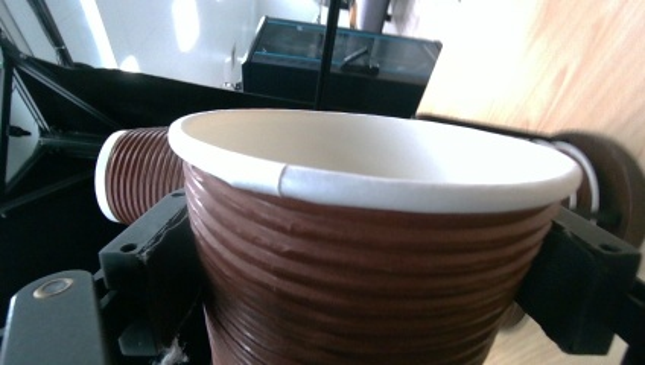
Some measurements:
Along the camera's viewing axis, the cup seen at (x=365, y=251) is 51 mm out.
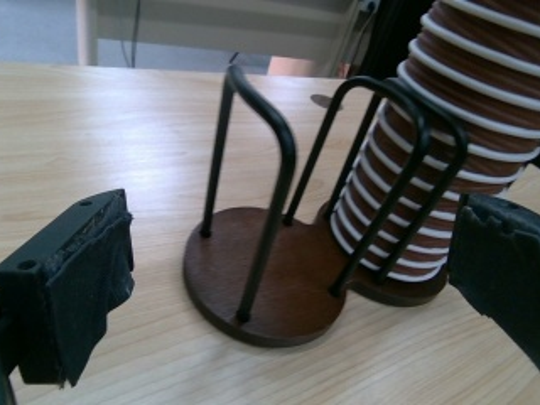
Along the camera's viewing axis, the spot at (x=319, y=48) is 1797 mm out.
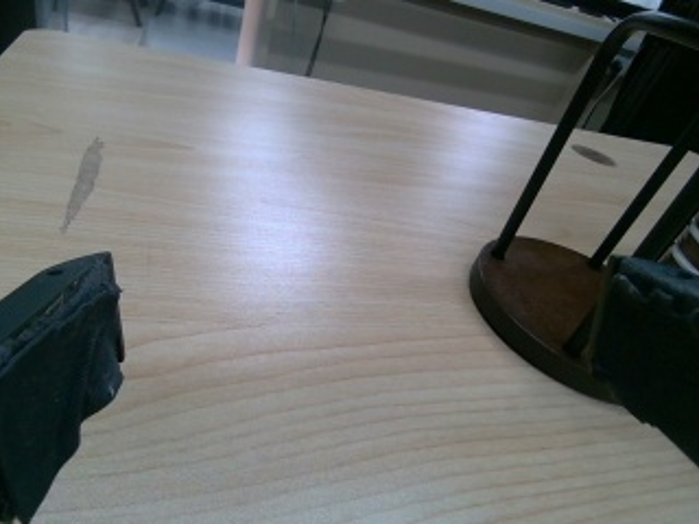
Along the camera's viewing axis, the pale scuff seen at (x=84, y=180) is 220 mm out.
